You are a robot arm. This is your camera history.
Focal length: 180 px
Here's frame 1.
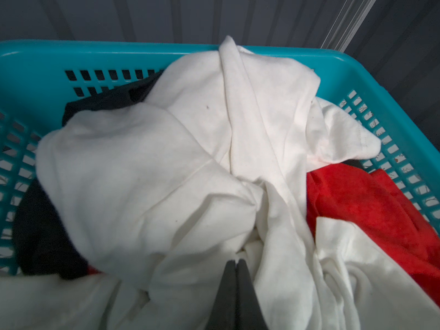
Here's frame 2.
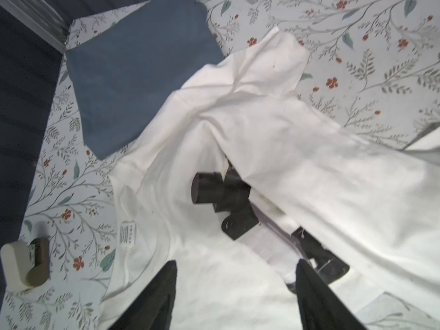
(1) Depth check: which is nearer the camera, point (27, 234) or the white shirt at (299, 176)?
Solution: white shirt at (299, 176)
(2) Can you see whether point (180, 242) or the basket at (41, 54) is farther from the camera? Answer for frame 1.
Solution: basket at (41, 54)
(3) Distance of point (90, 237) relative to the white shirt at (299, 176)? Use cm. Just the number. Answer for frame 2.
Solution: 31.2
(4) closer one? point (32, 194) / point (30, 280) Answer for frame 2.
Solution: point (30, 280)
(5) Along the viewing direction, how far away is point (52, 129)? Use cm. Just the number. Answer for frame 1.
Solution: 18.1
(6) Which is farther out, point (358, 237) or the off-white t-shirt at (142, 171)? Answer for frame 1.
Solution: point (358, 237)
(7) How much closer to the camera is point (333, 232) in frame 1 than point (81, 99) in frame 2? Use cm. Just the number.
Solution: 20.3
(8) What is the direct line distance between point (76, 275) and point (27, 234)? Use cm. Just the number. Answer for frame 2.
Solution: 12.0
